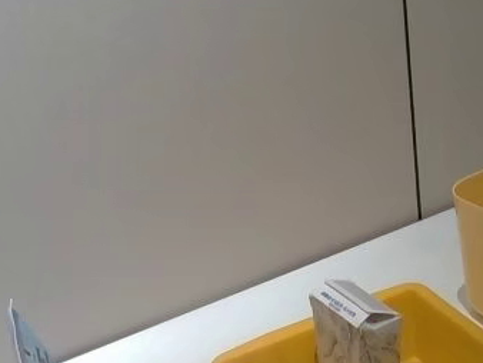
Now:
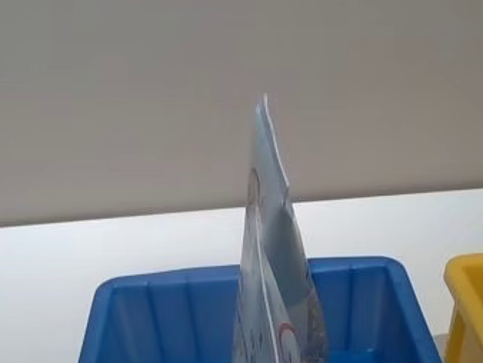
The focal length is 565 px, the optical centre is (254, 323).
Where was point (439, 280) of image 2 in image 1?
out of view
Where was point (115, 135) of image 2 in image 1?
out of view
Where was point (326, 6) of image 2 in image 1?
[73, 192]
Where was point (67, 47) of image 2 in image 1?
out of view
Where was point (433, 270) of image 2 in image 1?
out of view
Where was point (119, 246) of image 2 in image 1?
out of view
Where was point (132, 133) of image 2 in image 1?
out of view
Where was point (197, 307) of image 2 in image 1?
out of view
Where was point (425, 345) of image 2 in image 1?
out of view
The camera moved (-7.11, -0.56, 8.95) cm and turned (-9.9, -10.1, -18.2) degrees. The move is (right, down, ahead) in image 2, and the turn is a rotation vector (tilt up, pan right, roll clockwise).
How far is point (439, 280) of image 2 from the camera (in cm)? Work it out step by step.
Match in image 1: out of view, so can't triangulate
Depth by eye ≈ 44.6 cm
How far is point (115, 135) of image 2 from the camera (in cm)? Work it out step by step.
Match in image 1: out of view, so can't triangulate
Depth by eye ≈ 44.9 cm
